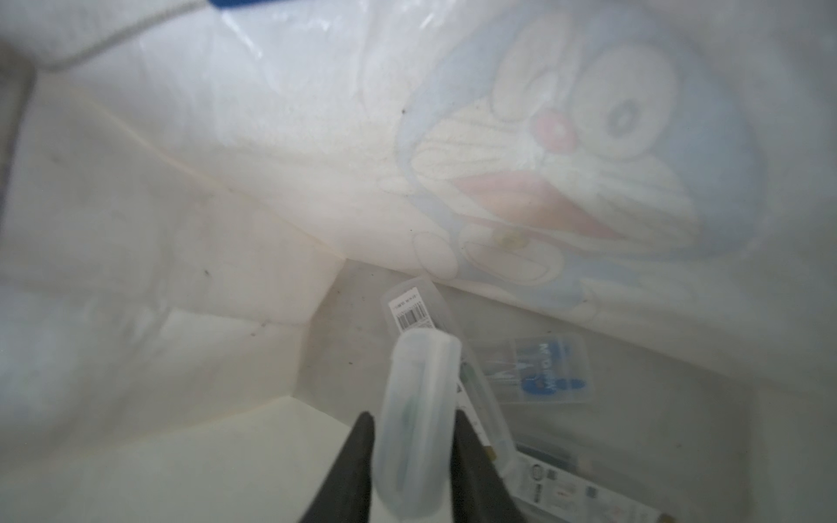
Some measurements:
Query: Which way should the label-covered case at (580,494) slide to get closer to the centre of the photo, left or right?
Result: Left.
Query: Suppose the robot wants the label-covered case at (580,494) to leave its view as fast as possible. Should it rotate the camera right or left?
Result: Left.
